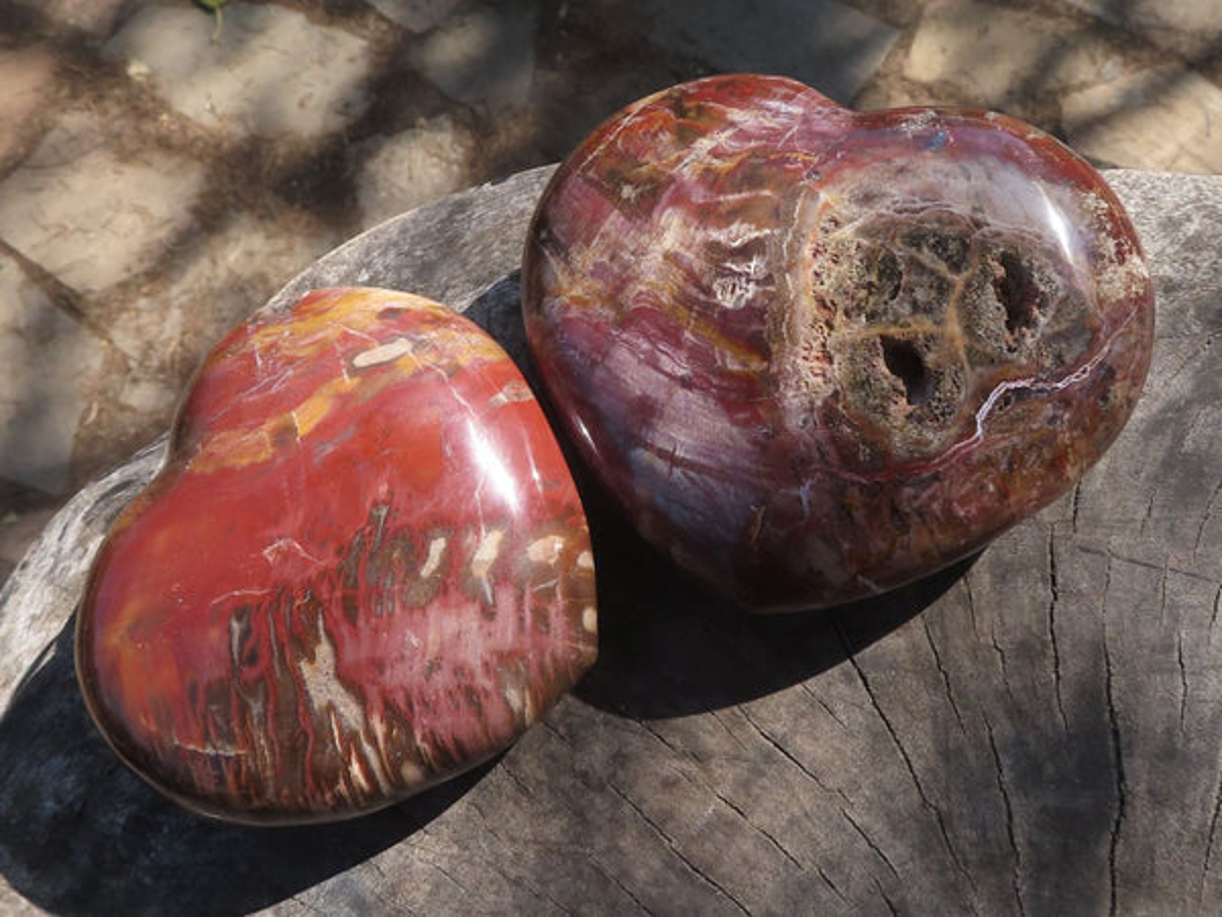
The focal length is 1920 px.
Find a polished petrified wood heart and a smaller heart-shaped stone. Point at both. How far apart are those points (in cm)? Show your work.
Polished petrified wood heart: pixel (829, 333), depth ≈ 38.0 cm
Smaller heart-shaped stone: pixel (339, 567), depth ≈ 37.9 cm
Offset in the image plane ≈ 10.8 cm
Depth offset = 38.0 − 37.9 = 0.1 cm
Total distance = √(offset in the image plane² + depth offset²) = √(10.8² + 0.1²) = 10.8 cm
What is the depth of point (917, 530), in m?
0.381
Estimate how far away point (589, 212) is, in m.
0.402
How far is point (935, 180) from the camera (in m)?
0.384
